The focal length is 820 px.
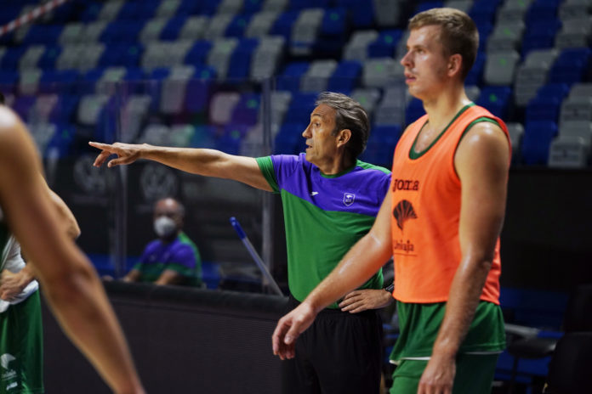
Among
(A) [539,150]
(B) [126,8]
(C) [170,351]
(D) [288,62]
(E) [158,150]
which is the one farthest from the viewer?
(B) [126,8]

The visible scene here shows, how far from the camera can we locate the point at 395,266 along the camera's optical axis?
8.00 feet

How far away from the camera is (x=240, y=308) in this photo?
482 cm

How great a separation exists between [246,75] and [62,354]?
669 centimetres

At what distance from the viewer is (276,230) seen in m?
5.20

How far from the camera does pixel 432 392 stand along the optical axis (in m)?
2.16

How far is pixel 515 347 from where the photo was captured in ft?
17.6

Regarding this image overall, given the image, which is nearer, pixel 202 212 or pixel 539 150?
pixel 202 212

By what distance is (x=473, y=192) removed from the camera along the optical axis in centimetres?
218

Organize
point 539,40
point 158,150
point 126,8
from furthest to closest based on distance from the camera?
point 126,8, point 539,40, point 158,150

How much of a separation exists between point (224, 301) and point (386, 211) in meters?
2.55

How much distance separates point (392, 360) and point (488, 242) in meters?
0.50

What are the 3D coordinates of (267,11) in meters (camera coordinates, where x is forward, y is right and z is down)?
(13.28, -0.46, -2.99)

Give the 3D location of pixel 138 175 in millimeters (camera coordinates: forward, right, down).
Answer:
(5801, -1110, -153)

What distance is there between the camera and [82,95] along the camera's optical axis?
19.4 ft

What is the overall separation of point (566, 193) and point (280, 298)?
9.62ft

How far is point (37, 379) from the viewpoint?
3812 mm

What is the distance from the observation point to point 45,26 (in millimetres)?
15078

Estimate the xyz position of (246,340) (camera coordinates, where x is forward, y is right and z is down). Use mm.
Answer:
(4773, -288, 830)

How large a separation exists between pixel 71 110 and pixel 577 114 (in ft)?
16.4

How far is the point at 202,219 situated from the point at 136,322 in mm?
797

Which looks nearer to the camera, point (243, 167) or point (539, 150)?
point (243, 167)

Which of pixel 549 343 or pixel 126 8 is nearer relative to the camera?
pixel 549 343
